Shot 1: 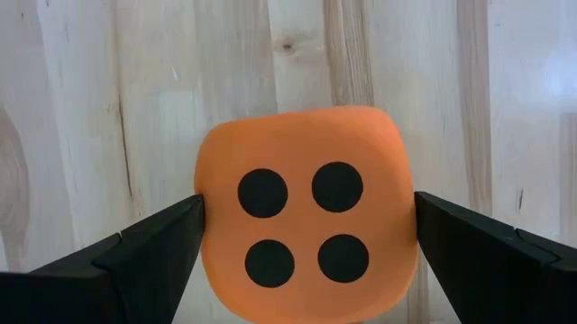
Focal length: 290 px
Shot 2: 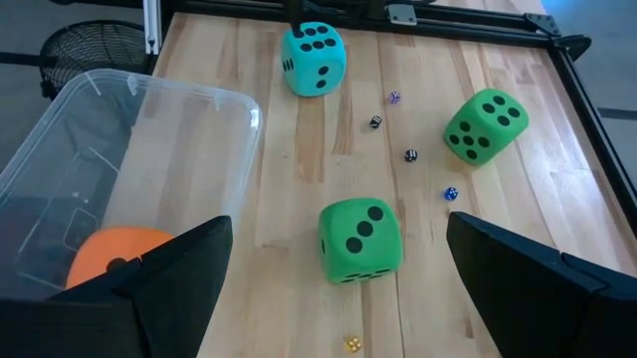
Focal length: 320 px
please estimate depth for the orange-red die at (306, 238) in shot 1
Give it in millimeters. Depth: 96 millimetres.
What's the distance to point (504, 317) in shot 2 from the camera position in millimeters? I'd estimate 81 millimetres.
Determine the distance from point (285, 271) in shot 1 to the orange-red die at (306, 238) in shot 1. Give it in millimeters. Just about 13 millimetres.
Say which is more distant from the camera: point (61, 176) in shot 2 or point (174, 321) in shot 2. I think point (61, 176) in shot 2.
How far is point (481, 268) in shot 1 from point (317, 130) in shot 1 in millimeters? Best guess: 58 millimetres.
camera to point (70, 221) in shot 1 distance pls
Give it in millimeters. 171 millimetres from the camera.
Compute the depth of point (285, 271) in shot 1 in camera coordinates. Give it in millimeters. It's roughly 97 millimetres from the lens.
